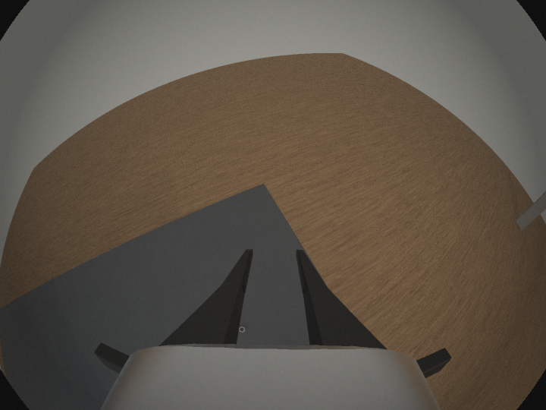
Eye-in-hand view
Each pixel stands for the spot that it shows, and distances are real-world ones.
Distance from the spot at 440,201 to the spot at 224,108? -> 2.55 m.
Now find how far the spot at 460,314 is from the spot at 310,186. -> 1.53 m.
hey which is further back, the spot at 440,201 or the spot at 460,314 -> The spot at 440,201.
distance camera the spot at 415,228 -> 1.20 m.
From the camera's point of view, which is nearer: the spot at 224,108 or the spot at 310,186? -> The spot at 310,186.
